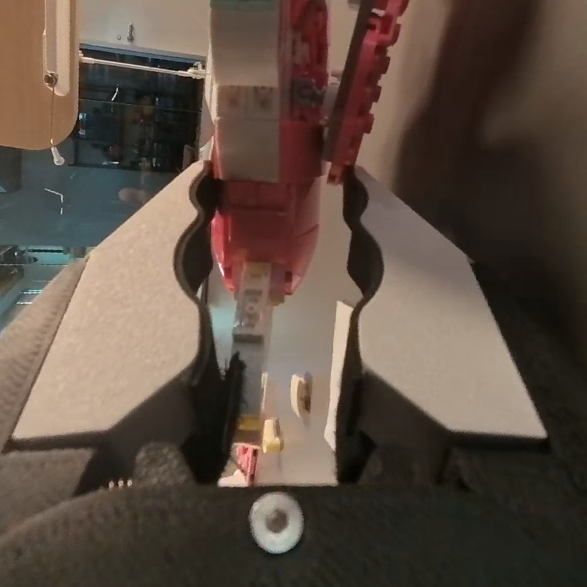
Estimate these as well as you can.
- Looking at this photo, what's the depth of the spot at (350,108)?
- Looks like 107 mm.
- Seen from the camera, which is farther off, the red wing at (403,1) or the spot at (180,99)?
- Looks like the spot at (180,99).
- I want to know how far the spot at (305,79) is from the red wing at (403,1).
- About 30 mm apart.
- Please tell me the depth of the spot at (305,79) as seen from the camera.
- About 108 mm from the camera.
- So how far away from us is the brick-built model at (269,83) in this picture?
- Its depth is about 100 mm.
